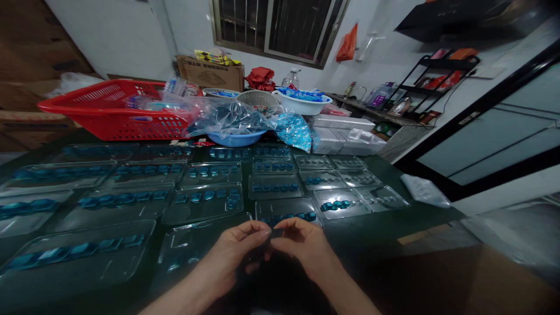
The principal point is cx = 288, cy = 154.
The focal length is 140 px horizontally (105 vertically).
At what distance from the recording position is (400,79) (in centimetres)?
142.5

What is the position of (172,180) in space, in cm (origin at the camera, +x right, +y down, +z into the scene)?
(-30.9, 9.3, 36.8)

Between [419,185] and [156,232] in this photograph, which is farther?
[419,185]

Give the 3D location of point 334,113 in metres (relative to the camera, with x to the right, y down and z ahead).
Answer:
(0.270, -0.326, 0.817)

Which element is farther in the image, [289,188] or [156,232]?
[289,188]

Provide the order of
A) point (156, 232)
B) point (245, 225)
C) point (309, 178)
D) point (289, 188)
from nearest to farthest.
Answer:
point (245, 225) < point (156, 232) < point (289, 188) < point (309, 178)

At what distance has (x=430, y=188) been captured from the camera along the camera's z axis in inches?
20.28

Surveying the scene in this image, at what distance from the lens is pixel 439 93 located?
129.8 centimetres

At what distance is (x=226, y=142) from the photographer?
0.487 metres

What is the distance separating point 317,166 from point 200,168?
15.53 inches

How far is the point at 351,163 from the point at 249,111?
503 mm

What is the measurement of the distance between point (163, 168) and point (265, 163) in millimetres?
292

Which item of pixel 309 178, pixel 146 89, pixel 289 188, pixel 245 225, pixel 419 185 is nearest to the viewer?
pixel 245 225

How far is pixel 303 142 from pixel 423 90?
63.32 inches

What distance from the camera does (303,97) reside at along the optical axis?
0.614 metres

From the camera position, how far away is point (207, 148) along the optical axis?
0.517 m

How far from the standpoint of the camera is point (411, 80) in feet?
4.408

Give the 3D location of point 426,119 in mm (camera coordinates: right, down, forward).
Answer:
(1341, -456, 1348)

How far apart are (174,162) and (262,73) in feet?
3.707

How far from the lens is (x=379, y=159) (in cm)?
75.4

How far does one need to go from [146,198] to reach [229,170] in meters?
0.194

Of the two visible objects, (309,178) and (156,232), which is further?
(309,178)

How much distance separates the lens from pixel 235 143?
1.670ft
